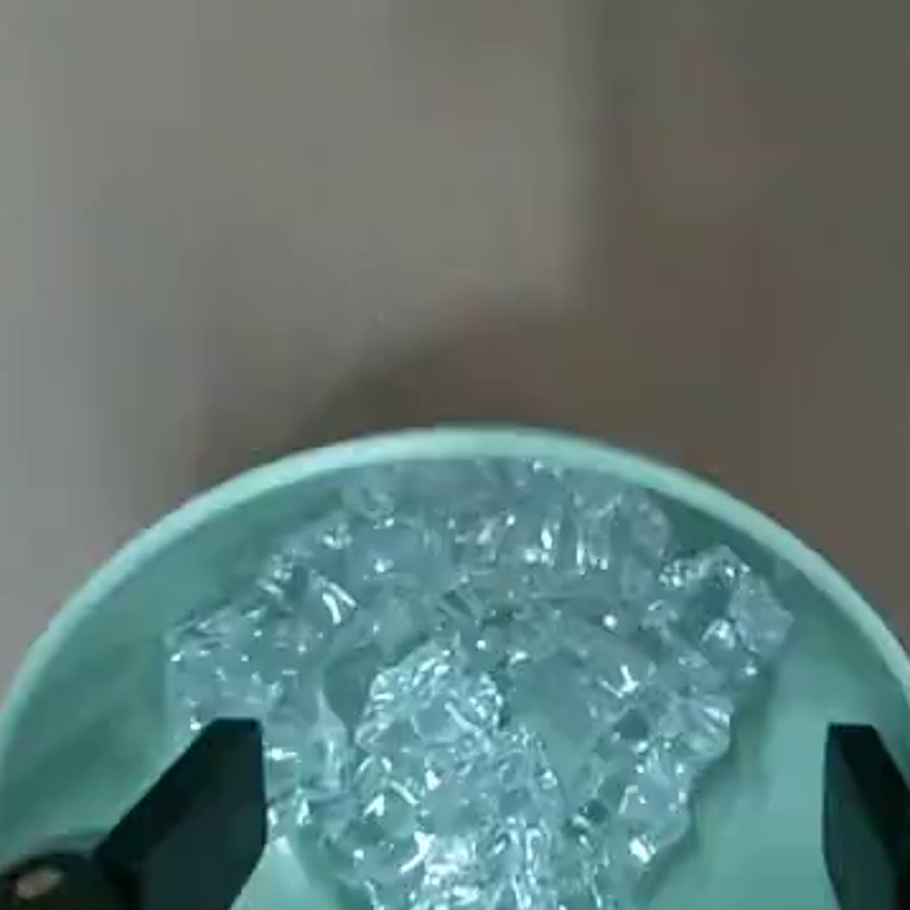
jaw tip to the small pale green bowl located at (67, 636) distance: 7.1 cm
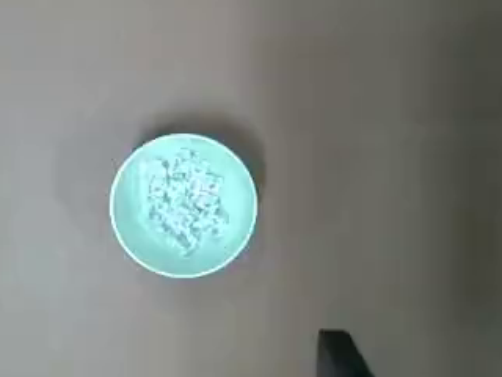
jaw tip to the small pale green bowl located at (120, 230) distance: 41.7 cm
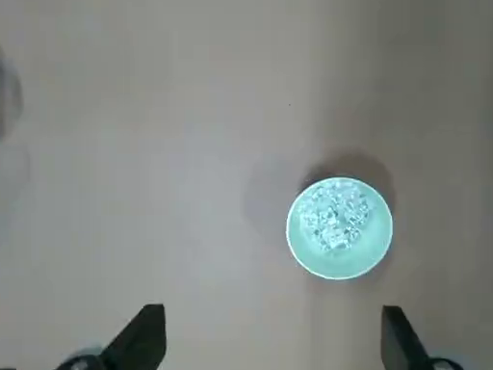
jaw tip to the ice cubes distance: 35.8 cm
